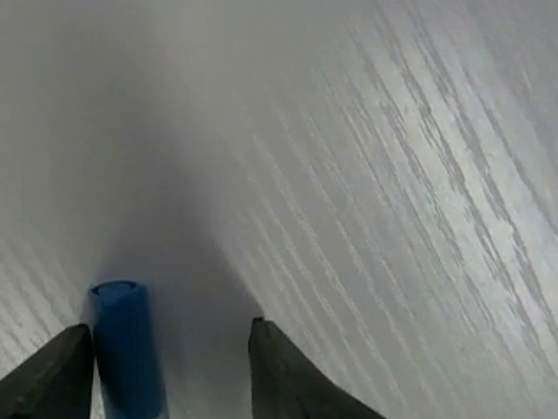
Along the camera's viewing axis, the blue cap at (125, 354) is 137 mm out.
The surface at (178, 312) appears at a camera distance of 145 mm.
The estimated depth of the surface at (34, 372) from the camera is 106 mm.
